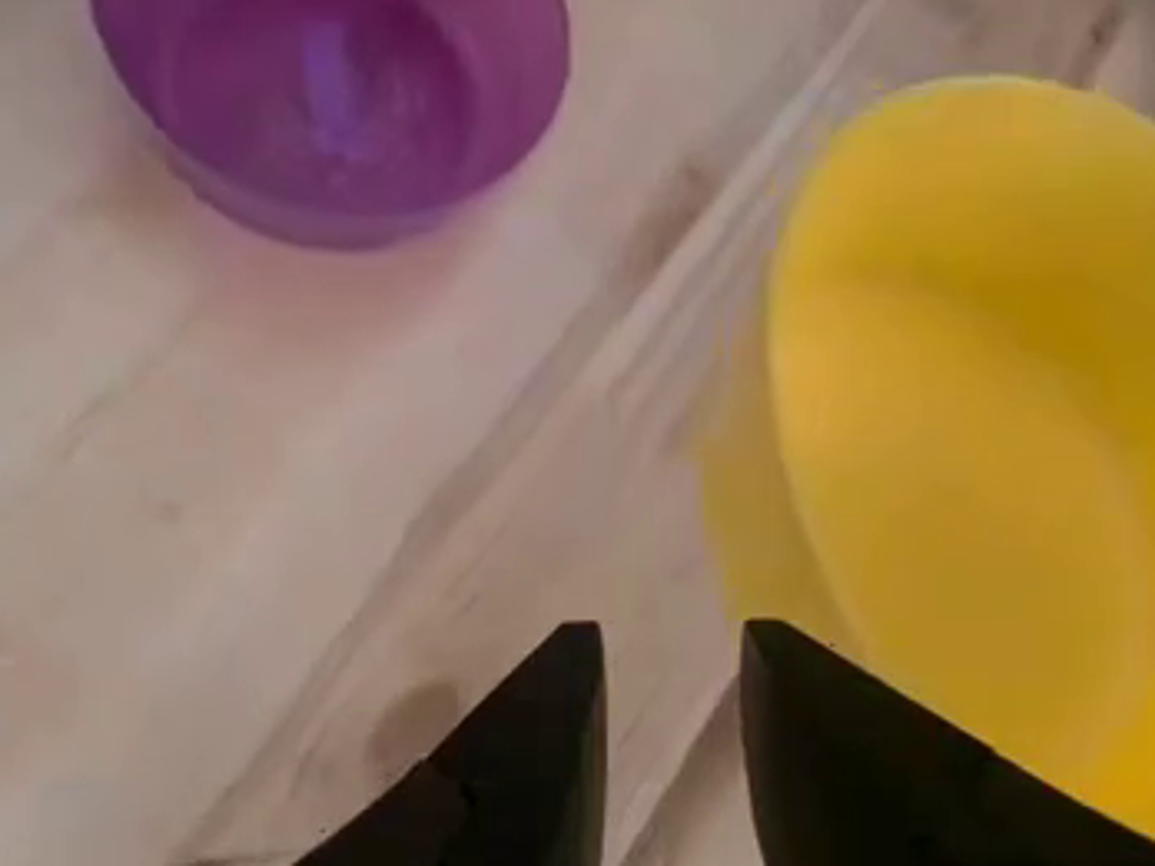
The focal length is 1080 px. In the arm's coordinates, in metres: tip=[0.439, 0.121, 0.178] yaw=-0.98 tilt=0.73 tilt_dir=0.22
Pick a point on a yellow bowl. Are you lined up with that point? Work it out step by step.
Yellow bowl: pixel (1070, 486)
Where the gripper would land if it went straight down: (399, 760)
Gap right in the picture ≈ 0.097 m
Gap up in the picture ≈ 0.044 m
Picture right, in the arm's axes = (cos(yaw), sin(yaw)) = (cos(-0.98), sin(-0.98)) = (0.557, -0.830)
Picture up, in the arm's axes = (-sin(yaw), cos(yaw)) = (0.830, 0.557)
Move = gap right * picture right + gap up * picture up = 0.097 * (0.557, -0.830) + 0.044 * (0.830, 0.557) = (0.091, -0.056) m
New position = tip + move = (0.439, 0.121) + (0.091, -0.056) = (0.530, 0.065) m
Length of the move = sqrt(0.091^2 + (-0.056)^2) = 0.107 m
Lined up (within 0.02 m)? 0.107 >= 0.02, so no
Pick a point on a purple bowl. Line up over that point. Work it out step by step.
Purple bowl: pixel (333, 24)
Where the gripper would land if it went straight down: (399, 760)
Gap right in the picture ≈ -0.034 m
Gap up in the picture ≈ 0.208 m
Picture right, in the arm's axes = (cos(yaw), sin(yaw)) = (cos(-0.98), sin(-0.98)) = (0.557, -0.830)
Picture up, in the arm's axes = (-sin(yaw), cos(yaw)) = (0.830, 0.557)
Move = gap right * picture right + gap up * picture up = -0.034 * (0.557, -0.830) + 0.208 * (0.830, 0.557) = (0.154, 0.144) m
New position = tip + move = (0.439, 0.121) + (0.154, 0.144) = (0.593, 0.265) m
Length of the move = sqrt(0.154^2 + 0.144^2) = 0.211 m
Lined up before the move (within 0.02 m)? 0.211 >= 0.02, so no
